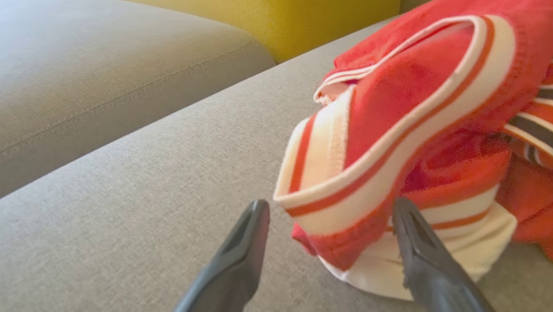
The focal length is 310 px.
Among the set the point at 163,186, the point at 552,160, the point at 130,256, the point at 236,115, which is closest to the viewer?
the point at 552,160

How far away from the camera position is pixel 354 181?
9.5 cm

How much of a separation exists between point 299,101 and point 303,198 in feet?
0.594

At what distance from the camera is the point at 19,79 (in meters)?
0.472

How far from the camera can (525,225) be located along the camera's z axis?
0.117 m

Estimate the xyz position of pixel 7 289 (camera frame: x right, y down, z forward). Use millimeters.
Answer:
(-129, 64, 161)

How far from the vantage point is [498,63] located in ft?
0.328

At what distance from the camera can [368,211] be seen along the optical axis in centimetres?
9.9

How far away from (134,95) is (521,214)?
48.7 cm

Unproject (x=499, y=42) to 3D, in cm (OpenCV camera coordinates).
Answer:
(7.8, -4.1, 10.1)

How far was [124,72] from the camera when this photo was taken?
1.615 ft

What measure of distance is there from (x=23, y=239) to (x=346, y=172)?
0.191 metres

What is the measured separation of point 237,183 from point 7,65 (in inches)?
20.47

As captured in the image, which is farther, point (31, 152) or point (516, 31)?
point (31, 152)

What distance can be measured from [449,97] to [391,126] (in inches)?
0.88

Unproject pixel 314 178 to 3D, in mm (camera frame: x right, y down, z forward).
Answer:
(12, 7, 99)

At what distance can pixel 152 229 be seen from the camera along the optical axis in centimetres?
17.6

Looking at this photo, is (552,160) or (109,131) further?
(109,131)

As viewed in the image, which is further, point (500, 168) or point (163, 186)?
point (163, 186)

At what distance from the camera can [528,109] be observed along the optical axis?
105 millimetres

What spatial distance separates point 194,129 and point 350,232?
185 millimetres

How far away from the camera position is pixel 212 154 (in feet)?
0.736

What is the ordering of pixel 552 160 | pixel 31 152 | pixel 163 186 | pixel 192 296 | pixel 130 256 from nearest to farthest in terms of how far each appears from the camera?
pixel 192 296, pixel 552 160, pixel 130 256, pixel 163 186, pixel 31 152
